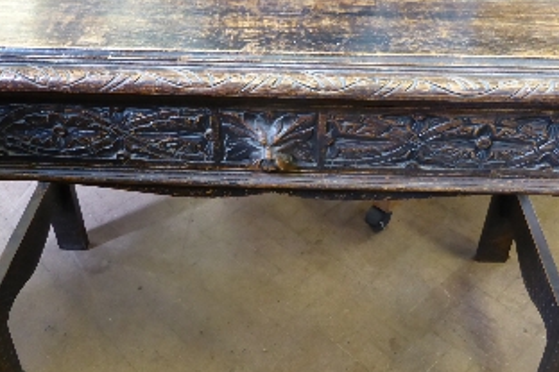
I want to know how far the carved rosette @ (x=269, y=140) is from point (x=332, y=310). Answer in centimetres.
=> 67.2
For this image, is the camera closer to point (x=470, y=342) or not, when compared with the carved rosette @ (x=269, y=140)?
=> nope
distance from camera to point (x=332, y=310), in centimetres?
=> 180.8
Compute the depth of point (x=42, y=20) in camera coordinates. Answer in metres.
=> 1.260
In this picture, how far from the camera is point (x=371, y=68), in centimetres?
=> 116.6
